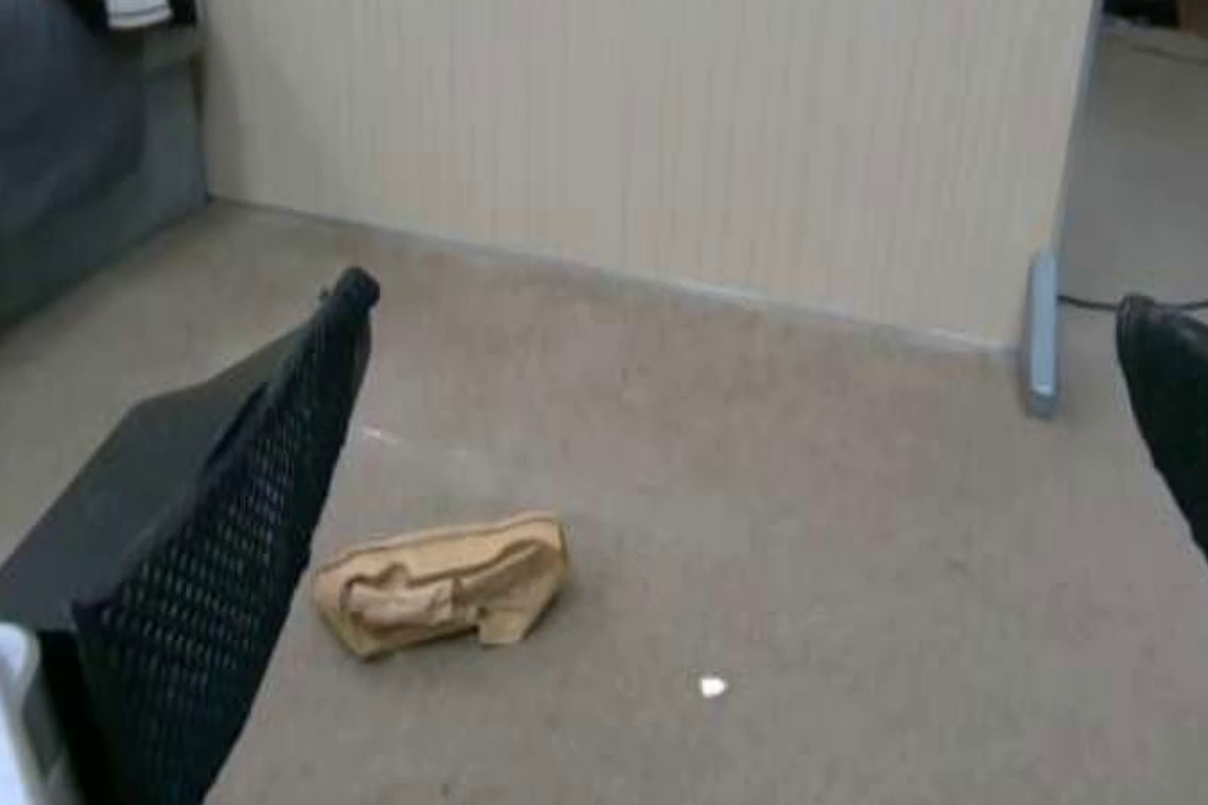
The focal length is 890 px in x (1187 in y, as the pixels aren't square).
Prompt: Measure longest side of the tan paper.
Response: Roughly 0.183 m

